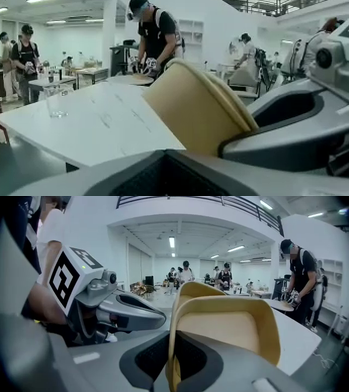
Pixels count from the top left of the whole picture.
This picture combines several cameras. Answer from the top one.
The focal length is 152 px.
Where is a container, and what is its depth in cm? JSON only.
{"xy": [192, 110], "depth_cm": 11.6}
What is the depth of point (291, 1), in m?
4.51
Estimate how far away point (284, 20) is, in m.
4.73
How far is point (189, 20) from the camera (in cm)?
402.7
